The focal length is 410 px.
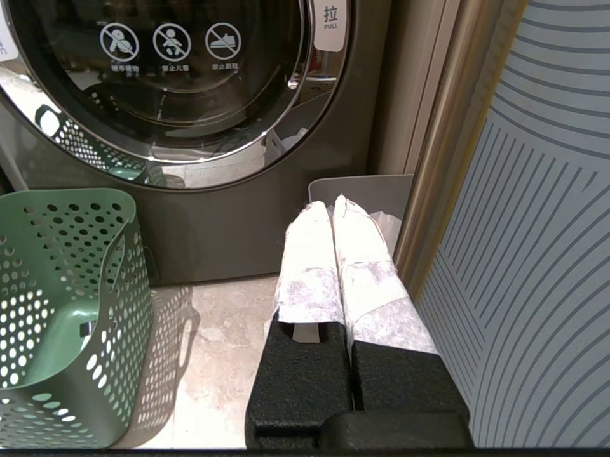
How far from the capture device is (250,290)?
0.965 metres

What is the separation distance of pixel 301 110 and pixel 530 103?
0.466m

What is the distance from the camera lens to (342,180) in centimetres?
78.4

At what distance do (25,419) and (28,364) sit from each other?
301 millimetres

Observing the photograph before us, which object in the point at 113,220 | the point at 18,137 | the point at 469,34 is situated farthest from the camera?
the point at 113,220

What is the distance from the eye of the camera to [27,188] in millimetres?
739

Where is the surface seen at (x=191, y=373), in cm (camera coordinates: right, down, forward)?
(-22.6, 28.9, 81.2)

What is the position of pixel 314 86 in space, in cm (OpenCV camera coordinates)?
(1.5, -23.5, 68.0)

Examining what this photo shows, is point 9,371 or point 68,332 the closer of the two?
point 9,371

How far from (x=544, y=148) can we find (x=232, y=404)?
0.693m

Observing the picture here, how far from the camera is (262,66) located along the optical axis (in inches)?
25.51

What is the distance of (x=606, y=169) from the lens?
24.7cm

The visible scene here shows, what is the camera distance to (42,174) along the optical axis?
717 mm

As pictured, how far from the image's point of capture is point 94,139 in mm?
670

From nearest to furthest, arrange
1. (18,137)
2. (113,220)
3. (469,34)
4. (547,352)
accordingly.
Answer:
(469,34)
(547,352)
(18,137)
(113,220)

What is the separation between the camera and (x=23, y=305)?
30.76 inches

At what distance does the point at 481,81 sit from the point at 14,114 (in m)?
0.682

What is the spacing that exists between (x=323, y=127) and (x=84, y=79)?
391 mm

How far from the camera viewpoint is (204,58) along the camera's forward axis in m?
0.622

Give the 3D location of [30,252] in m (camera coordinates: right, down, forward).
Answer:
(-0.529, 0.047, 0.778)

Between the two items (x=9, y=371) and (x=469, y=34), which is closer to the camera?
(x=469, y=34)

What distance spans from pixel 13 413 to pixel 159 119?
46.4 centimetres
